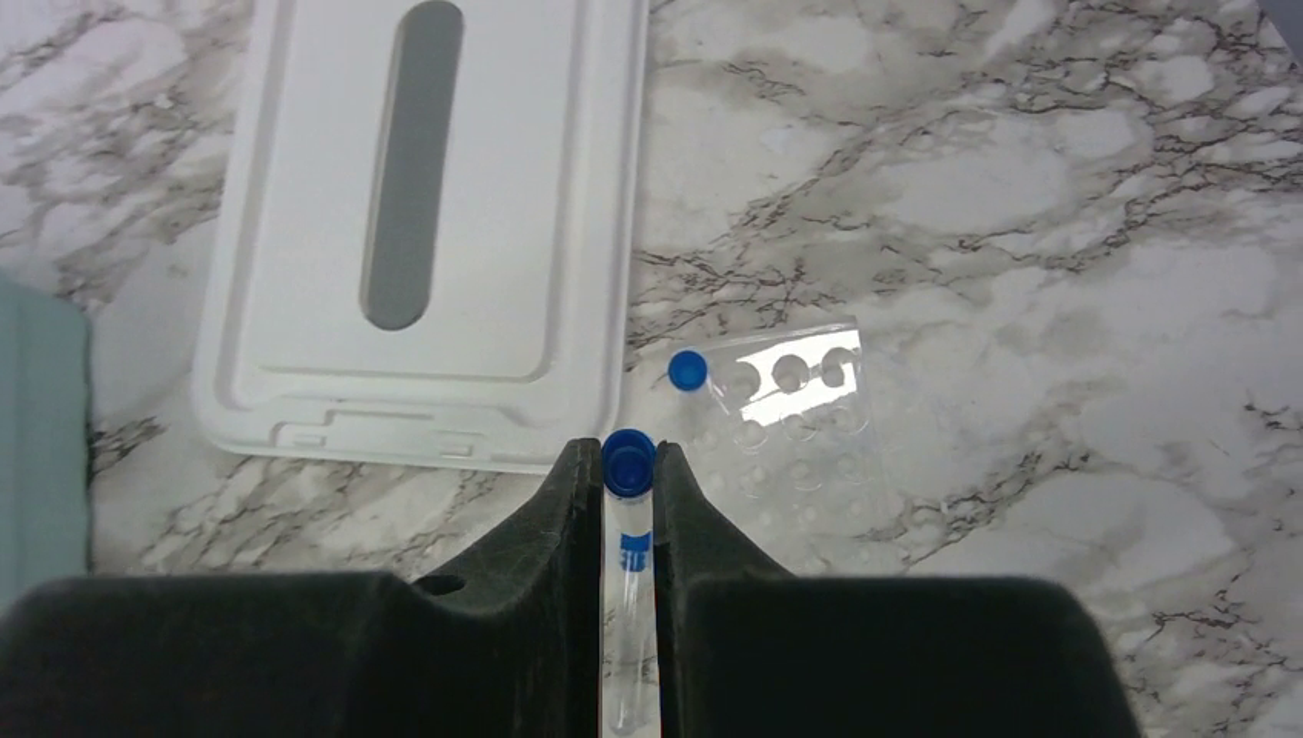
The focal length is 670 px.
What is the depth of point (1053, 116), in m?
0.29
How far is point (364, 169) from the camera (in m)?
0.33
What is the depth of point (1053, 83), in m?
0.30
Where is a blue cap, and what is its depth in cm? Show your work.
Position in the image: (626, 449)
Edges: (628, 429), (628, 497)
Size in the image = 497 − 429 = 68 px
True size ≈ 1.4 cm
Depth = focal length × true size / size in the image = 670 × 1.4 / 68 = 13.8 cm
